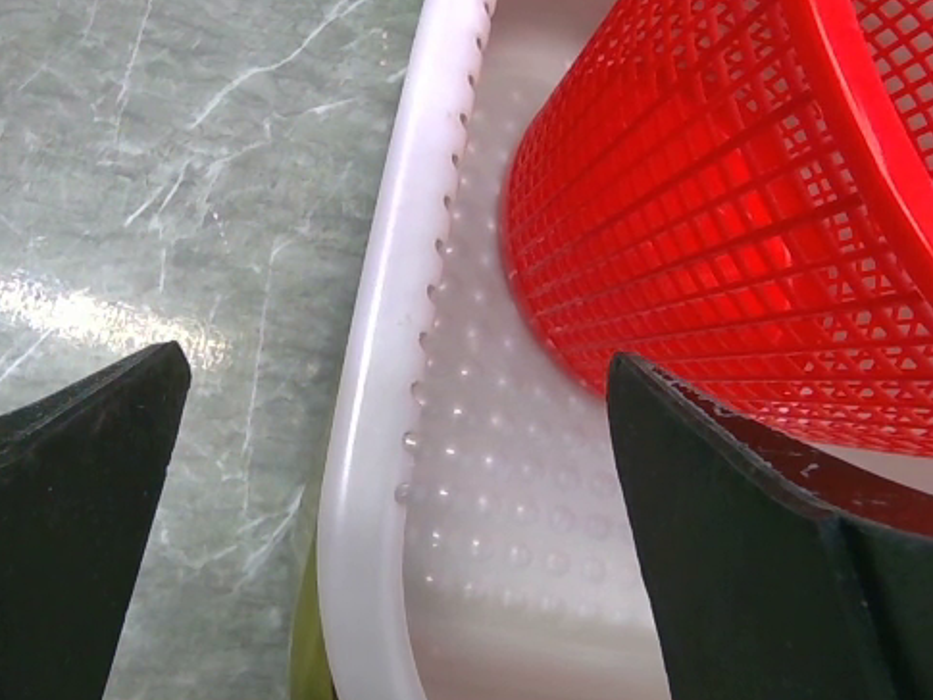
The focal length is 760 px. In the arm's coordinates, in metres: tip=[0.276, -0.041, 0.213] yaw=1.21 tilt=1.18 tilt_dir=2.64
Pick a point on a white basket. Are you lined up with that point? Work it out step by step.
White basket: at (478, 574)
Where the gripper would land if it went straight down: (363, 379)
Offset right in the picture ~ 0.092 m
Offset up in the picture ~ -0.059 m
Picture right, in the arm's axes = (cos(yaw), sin(yaw)) = (cos(1.21), sin(1.21)) = (0.353, 0.936)
Picture up, in the arm's axes = (-sin(yaw), cos(yaw)) = (-0.936, 0.353)
Move = offset right * picture right + offset up * picture up = 0.092 * (0.353, 0.936) + (-0.059) * (-0.936, 0.353) = (0.088, 0.065) m
Goal = tip + move = (0.276, -0.041) + (0.088, 0.065) = (0.364, 0.024) m
Distance to move = sqrt(0.088**2 + 0.065**2) = 0.109 m
Lined up (within 0.02 m)? 0.109 >= 0.02, so no
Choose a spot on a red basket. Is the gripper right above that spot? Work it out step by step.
Red basket: at (774, 189)
Where the gripper would land if it went straight down: (363, 379)
Offset right in the picture ~ 0.082 m
Offset up in the picture ~ 0.041 m
Picture right, in the arm's axes = (cos(yaw), sin(yaw)) = (cos(1.21), sin(1.21)) = (0.353, 0.936)
Picture up, in the arm's axes = (-sin(yaw), cos(yaw)) = (-0.936, 0.353)
Move = offset right * picture right + offset up * picture up = 0.082 * (0.353, 0.936) + 0.041 * (-0.936, 0.353) = (-0.009, 0.091) m
Goal = tip + move = (0.276, -0.041) + (-0.009, 0.091) = (0.267, 0.050) m
Distance to move = sqrt((-0.009)**2 + 0.091**2) = 0.091 m
Lined up (within 0.02 m)? 0.091 >= 0.02, so no
